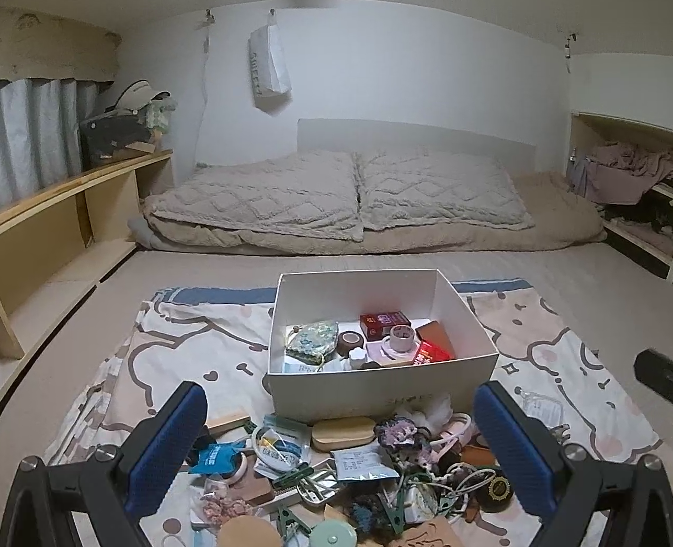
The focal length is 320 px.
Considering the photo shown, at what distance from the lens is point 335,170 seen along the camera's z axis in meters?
1.111

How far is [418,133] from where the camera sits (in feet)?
4.107

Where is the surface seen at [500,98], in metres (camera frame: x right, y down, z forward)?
(0.752, -0.822, 1.186)

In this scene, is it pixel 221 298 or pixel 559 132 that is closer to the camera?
pixel 221 298

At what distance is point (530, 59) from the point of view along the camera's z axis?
42.61 inches

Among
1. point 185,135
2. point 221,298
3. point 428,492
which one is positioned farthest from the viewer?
point 185,135

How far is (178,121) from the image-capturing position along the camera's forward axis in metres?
1.145

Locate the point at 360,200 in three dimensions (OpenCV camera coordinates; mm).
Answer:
(80, -251, 1075)

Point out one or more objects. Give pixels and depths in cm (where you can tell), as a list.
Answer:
- red packet (432, 351): 50.9 cm
- round cork coaster (249, 545): 21.9 cm
- patterned blanket (173, 353): 51.4 cm
- white open box (383, 389): 37.7 cm
- wooden shelf (53, 227)
- mint round case (333, 543): 23.6 cm

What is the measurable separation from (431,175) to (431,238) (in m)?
0.255

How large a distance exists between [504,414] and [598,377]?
586 millimetres

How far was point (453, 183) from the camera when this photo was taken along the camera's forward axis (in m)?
1.085

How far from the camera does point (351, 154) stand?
1203mm

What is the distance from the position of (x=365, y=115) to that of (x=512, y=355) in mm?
1078

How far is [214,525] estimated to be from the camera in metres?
0.242

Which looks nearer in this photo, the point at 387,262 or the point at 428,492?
the point at 428,492

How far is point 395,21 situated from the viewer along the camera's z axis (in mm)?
1021

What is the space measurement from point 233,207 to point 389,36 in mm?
950
